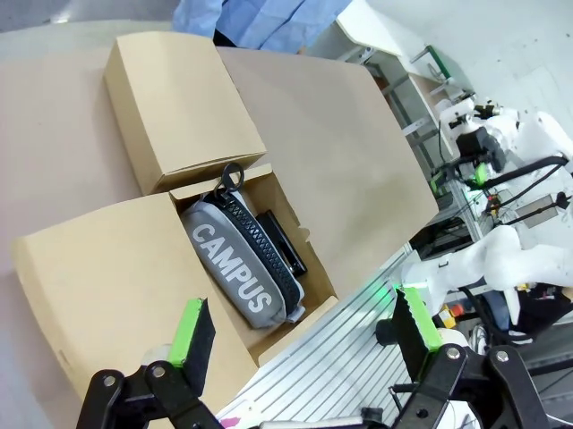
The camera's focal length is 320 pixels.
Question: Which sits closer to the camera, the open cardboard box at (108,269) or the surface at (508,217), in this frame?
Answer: the open cardboard box at (108,269)

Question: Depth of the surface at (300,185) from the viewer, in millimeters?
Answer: 655 mm

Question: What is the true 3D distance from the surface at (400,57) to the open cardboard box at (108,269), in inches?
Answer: 76.5 in

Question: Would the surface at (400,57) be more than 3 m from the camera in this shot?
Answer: nope

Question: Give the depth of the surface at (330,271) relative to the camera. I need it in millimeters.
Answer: 629 mm

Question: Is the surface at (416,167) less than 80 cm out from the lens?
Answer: nope

